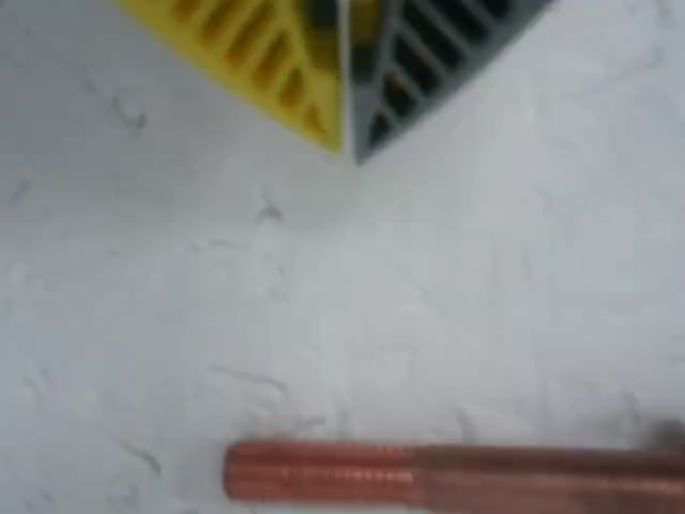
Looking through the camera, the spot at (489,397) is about 0.150 meters away.
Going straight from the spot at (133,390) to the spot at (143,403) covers 0.005 meters.
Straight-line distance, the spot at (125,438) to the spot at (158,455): 0.012 meters.
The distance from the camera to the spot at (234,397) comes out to 0.152 meters.
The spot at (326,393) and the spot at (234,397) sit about 0.029 meters from each other.
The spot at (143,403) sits 0.153 meters from the camera.
